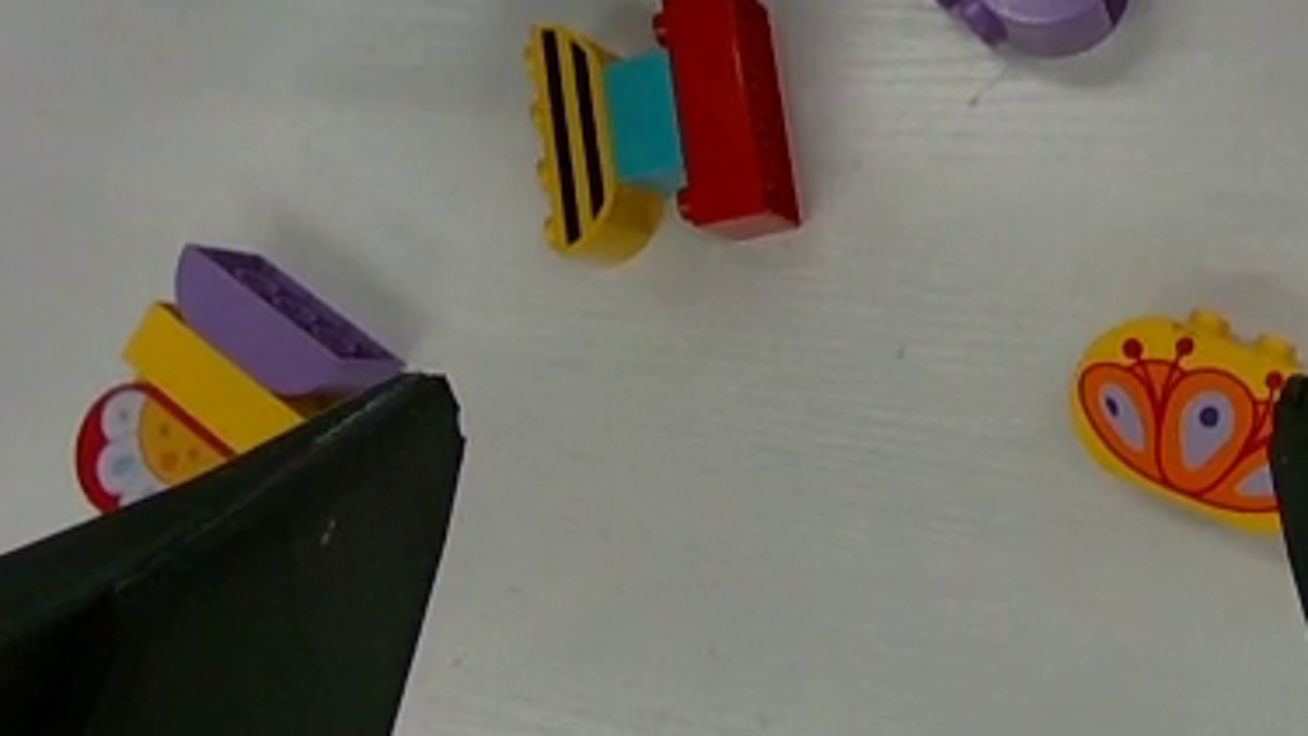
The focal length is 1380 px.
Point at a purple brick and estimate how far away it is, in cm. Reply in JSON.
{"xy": [235, 298], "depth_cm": 37.8}
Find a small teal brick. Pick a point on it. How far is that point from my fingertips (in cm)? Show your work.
Where the fingertips would meet: at (856, 407), depth ~ 14.9 cm
Small teal brick: at (640, 81), depth ~ 35.4 cm
Forward = object depth - fingertip depth = 35.4 - 14.9 = 20.5 cm
Right of the fingertips ~ -5.6 cm
Down from the fingertips ~ -5.5 cm
Distance = sqrt(forward**2 + right**2 + down**2) = sqrt(20.5**2 + (-5.6)**2 + (-5.5)**2) = 22.0 cm
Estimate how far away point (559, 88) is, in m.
0.36
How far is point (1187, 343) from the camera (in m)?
0.31
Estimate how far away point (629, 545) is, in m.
0.37
